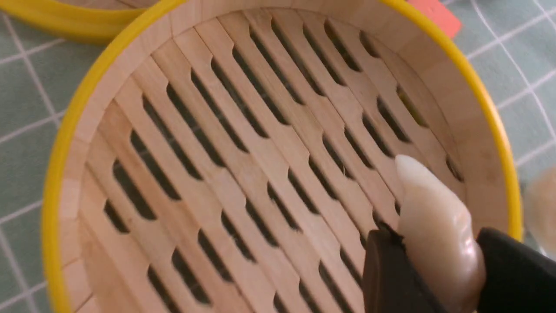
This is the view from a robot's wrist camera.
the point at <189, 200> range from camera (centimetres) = 20.1
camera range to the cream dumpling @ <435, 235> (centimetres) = 10.3
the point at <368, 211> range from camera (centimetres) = 21.4
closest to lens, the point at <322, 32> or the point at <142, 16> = point at <142, 16>
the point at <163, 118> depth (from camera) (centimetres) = 20.6
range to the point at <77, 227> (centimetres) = 18.7
